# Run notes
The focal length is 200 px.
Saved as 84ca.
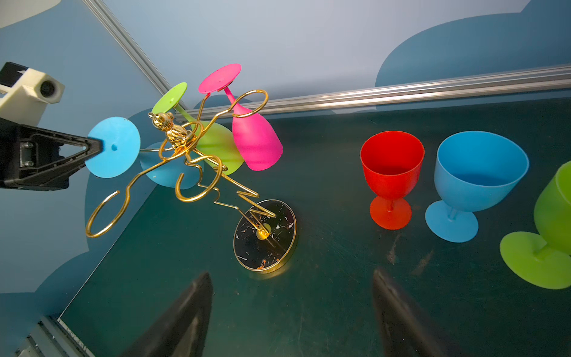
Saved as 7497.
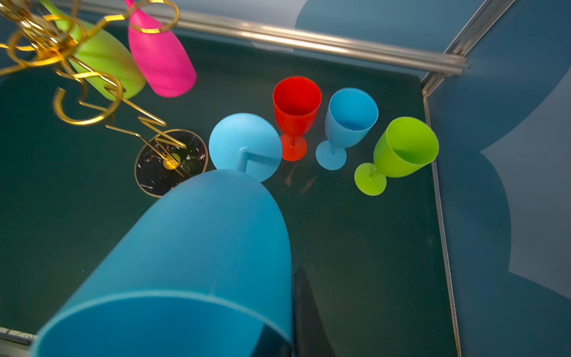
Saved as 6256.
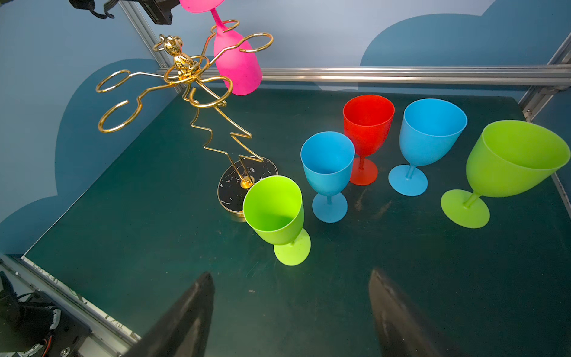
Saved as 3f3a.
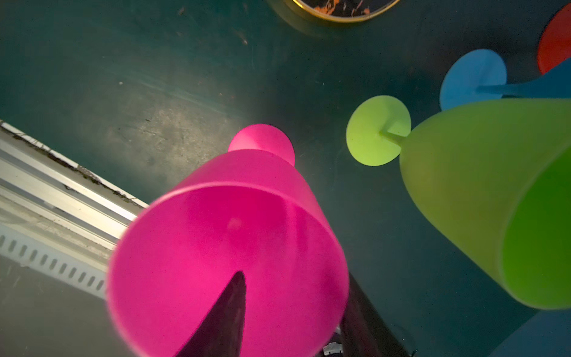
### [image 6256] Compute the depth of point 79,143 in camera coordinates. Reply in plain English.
The distance between the lens and point 79,143 is 26.1 inches.

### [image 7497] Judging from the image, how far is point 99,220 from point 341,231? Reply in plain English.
Point 99,220 and point 341,231 sit about 19.9 inches from each other.

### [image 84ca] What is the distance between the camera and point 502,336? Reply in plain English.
In camera coordinates, point 502,336 has a depth of 11.0 inches.

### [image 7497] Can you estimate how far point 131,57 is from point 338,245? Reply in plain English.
Straight-line distance, point 338,245 to point 131,57: 19.7 inches.

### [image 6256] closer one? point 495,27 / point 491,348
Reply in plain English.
From the camera's viewpoint, the closer of point 495,27 and point 491,348 is point 491,348.

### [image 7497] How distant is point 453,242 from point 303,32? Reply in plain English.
Going straight from point 303,32 to point 453,242 covers 23.4 inches.

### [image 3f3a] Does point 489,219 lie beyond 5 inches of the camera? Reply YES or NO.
NO

